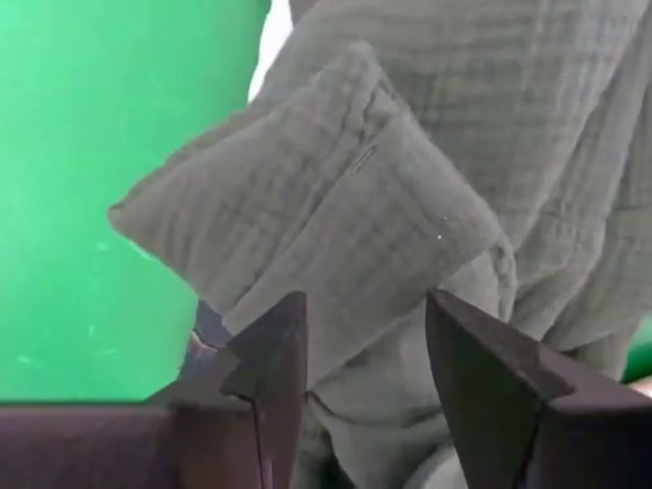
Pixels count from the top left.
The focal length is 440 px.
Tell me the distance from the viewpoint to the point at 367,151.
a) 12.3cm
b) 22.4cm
a
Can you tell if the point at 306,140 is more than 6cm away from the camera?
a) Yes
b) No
a
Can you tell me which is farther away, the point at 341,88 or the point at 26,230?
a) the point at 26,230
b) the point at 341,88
a
